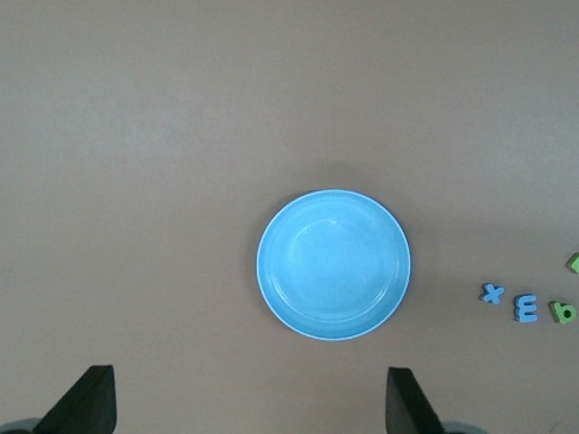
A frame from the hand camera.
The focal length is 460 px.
<question>Could you estimate how far the blue plate at 334,264 is from the camera in cm? Tell me briefly.</question>
<answer>62 centimetres or so.</answer>
<question>distance from camera to the surface at 495,337 in cm? Tell me briefly.</question>
<answer>It's 64 centimetres away.</answer>
<question>Is the surface at 301,375 less than 100 centimetres away from where the picture was taken?</question>
<answer>Yes.</answer>
<question>Between the surface at 301,375 and the surface at 213,193, how far is it in cm? Tell me briefly.</question>
<answer>Roughly 28 centimetres in a straight line.</answer>
<question>Guess how far the surface at 213,193 is from the lens. Use cm. Tell me briefly.</question>
<answer>About 62 centimetres from the camera.</answer>
<question>If you stretched a string from the surface at 499,391 straight to the blue plate at 334,264, how long would it be in cm? Tell me briefly.</question>
<answer>Approximately 30 centimetres.</answer>
